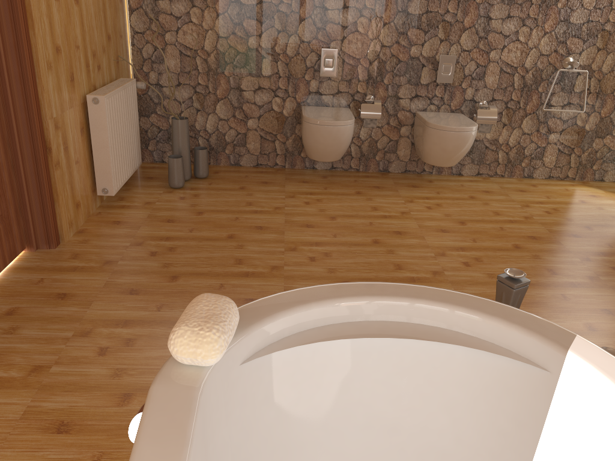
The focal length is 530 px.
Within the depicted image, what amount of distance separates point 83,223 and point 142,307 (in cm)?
103

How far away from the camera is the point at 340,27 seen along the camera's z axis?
12.6 ft

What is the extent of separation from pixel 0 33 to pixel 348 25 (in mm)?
2311

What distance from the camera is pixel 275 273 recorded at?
266 centimetres

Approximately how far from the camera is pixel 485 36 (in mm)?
3901

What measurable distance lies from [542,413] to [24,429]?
4.89 feet

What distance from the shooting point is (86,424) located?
1.69m

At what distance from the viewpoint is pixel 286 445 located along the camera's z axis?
1154 millimetres

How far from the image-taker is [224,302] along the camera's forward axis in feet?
3.16

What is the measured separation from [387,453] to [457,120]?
121 inches

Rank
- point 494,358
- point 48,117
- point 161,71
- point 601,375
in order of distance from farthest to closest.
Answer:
1. point 161,71
2. point 48,117
3. point 494,358
4. point 601,375

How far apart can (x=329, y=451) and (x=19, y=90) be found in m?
2.17

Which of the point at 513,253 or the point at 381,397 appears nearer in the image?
the point at 381,397

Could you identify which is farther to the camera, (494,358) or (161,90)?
(161,90)

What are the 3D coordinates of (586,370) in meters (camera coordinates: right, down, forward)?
(0.51, 0.25, 0.97)

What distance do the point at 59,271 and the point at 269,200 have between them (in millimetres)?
1449

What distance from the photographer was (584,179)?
4382 mm

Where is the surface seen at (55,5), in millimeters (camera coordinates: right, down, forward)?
(-1236, -1106, 2612)

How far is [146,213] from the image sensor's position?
327cm

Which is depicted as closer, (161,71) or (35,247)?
(35,247)

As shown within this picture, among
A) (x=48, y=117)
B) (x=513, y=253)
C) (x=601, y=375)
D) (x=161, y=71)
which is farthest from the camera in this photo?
(x=161, y=71)

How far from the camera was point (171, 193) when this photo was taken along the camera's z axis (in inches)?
142

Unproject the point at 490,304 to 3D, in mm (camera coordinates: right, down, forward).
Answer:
(394, 159, 1144)
